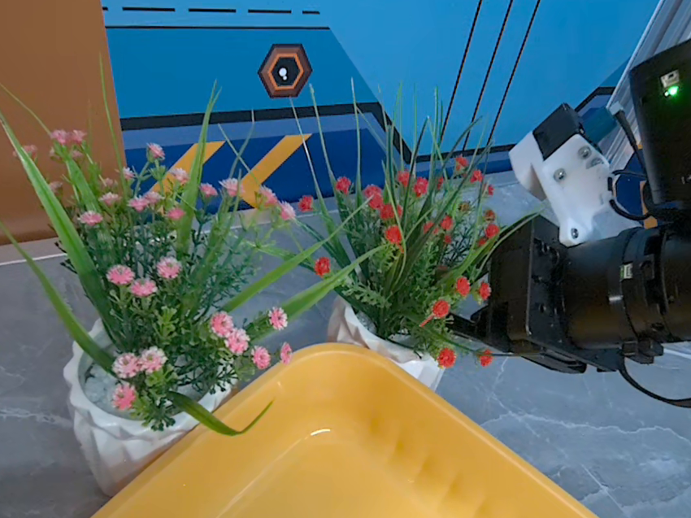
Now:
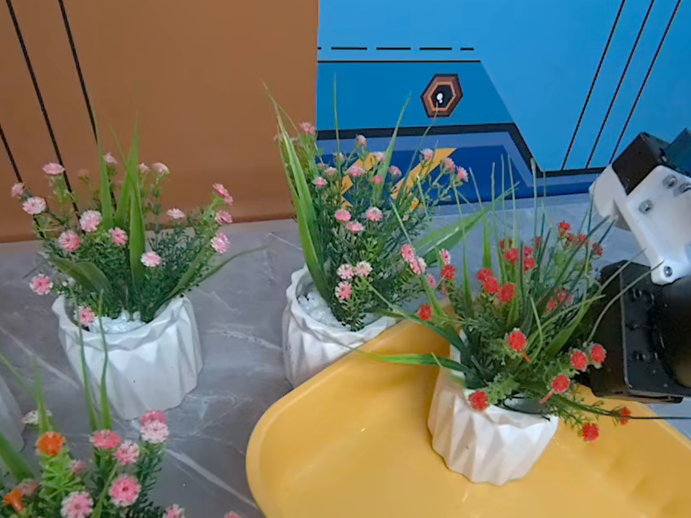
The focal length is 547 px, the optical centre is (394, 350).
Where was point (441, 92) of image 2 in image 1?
[283, 66]
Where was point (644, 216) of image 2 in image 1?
moved
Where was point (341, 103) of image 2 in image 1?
[148, 82]
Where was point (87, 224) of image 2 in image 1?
out of view
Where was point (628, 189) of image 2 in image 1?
moved
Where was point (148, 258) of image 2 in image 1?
out of view
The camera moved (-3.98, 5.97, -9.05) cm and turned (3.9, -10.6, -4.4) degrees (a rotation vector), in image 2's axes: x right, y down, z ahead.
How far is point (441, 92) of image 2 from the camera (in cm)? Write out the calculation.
Same point in image 1: (283, 66)
Lens distortion: small, but non-square pixels can throw off triangulation
Depth by eye ≈ 58.1 cm
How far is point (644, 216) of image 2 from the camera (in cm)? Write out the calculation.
Same point in image 1: it moved, so can't triangulate
Depth by eye ≈ 32.3 cm
